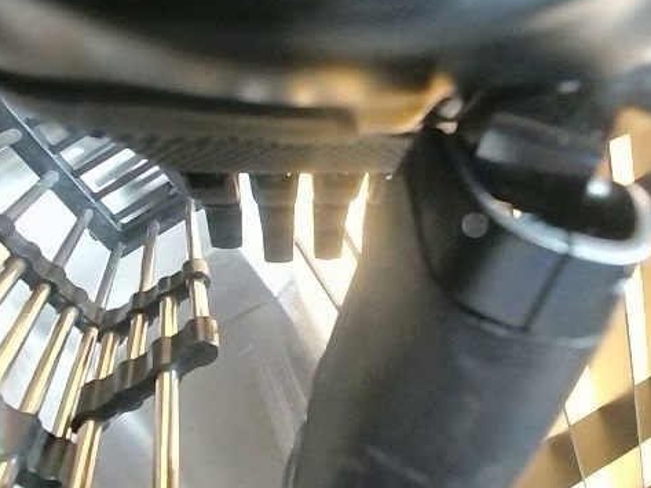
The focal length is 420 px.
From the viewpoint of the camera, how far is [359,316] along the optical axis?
0.199ft

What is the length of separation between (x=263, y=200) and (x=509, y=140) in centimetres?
9.7

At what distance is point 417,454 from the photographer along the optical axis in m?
0.06

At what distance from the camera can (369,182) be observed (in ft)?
0.32

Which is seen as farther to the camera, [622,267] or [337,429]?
[337,429]

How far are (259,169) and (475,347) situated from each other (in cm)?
5.6

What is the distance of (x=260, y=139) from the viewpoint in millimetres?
69

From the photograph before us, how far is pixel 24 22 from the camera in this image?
0.159 feet

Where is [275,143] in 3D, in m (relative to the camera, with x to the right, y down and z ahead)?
(-0.008, -0.016, 0.071)

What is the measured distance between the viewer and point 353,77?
0.05m

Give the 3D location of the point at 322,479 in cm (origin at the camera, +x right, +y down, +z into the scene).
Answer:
(-0.1, 4.1, 6.9)

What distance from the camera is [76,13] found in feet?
0.15

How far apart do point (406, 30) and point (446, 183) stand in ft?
0.05

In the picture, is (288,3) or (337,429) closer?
(288,3)

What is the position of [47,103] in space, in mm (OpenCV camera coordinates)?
(-37, -19, 58)

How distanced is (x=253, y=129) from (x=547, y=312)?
46 mm

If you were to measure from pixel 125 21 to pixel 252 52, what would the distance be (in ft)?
0.04

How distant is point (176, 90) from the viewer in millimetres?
54

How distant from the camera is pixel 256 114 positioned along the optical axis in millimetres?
58

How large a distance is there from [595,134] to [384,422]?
4.6 centimetres
